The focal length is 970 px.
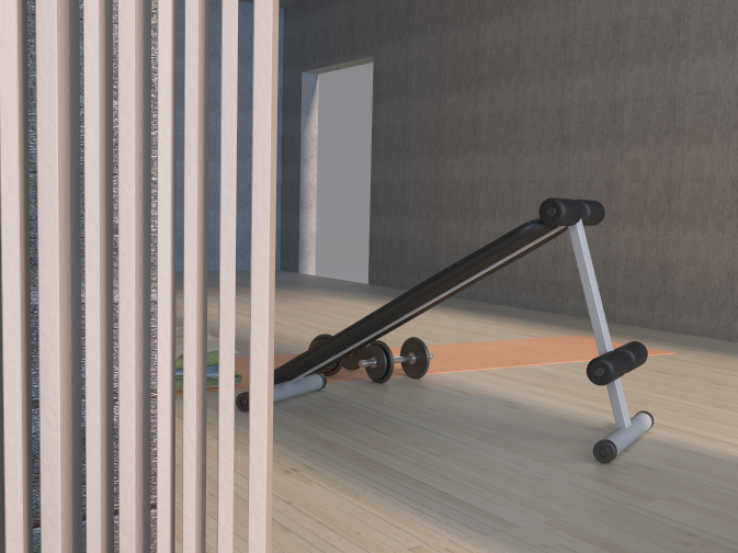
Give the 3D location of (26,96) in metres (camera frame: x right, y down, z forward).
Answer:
(-0.27, -0.14, 0.79)

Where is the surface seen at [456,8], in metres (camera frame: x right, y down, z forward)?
(0.69, -2.11, 7.69)

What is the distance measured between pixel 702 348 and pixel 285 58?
6.44 metres

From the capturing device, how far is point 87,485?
79cm

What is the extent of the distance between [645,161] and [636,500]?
13.0 feet

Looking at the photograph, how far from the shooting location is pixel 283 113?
34.2ft

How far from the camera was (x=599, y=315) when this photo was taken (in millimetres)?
2923

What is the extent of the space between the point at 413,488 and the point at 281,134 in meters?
8.34

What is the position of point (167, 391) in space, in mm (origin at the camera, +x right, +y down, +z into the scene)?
(-169, 96, 819)

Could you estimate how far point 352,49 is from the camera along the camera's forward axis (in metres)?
9.13

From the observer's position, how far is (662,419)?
3326 mm

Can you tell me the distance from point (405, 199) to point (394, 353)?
383 centimetres

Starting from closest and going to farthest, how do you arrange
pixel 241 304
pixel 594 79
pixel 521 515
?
pixel 521 515, pixel 594 79, pixel 241 304

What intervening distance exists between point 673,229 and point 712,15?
125 centimetres

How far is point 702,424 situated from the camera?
3267 mm

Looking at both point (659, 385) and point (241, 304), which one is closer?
point (659, 385)

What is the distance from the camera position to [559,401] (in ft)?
11.9

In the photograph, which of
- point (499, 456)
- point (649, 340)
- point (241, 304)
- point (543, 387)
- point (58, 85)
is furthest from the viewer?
point (241, 304)

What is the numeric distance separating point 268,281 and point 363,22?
841 cm

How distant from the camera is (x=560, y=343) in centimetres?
518

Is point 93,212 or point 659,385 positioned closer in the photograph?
point 93,212

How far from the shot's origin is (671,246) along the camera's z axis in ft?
19.1

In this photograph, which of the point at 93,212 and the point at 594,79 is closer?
the point at 93,212
